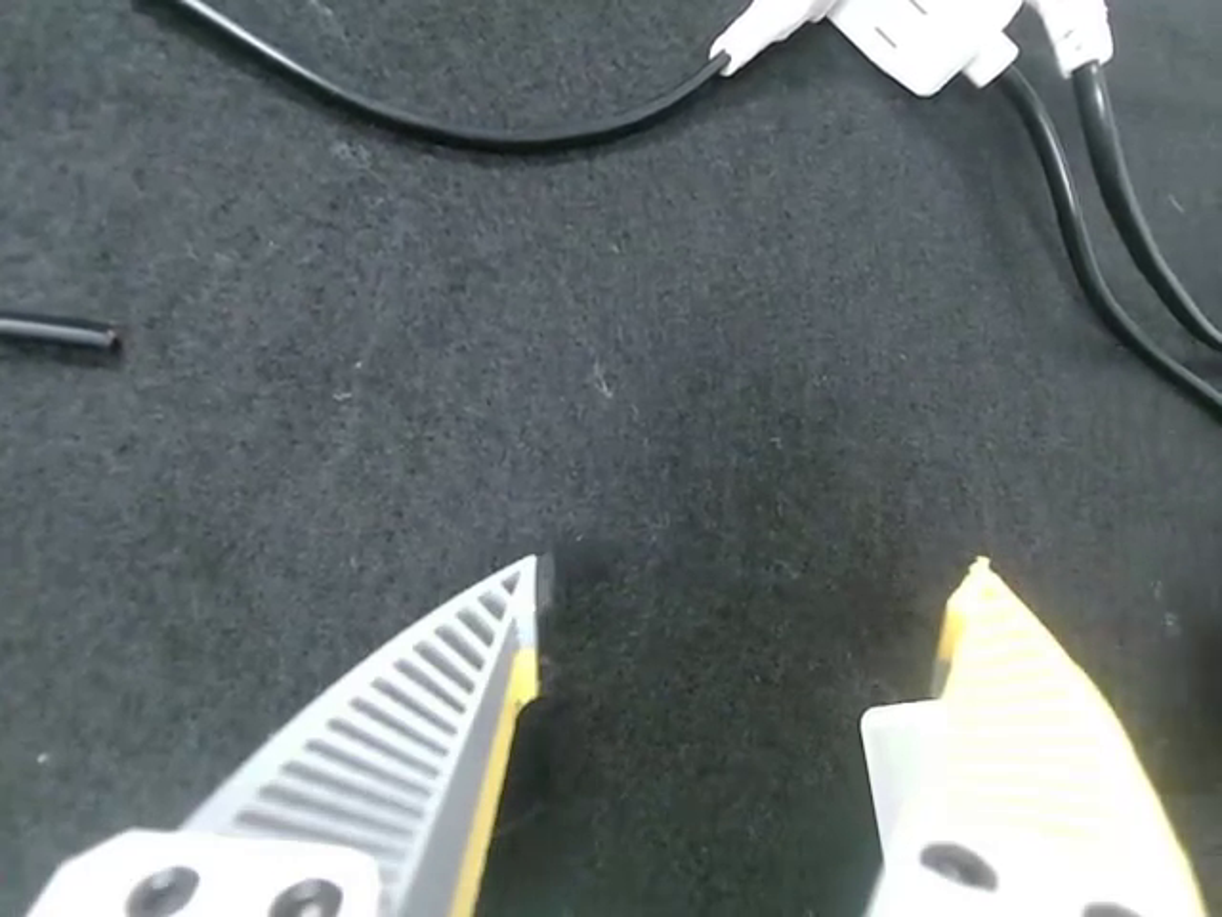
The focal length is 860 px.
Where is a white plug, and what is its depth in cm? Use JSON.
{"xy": [923, 42], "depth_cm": 21.6}
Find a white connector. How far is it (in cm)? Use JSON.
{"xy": [1079, 29], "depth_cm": 19.1}
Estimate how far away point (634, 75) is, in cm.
20.1
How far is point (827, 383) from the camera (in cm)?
19.7
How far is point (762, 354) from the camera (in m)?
0.19
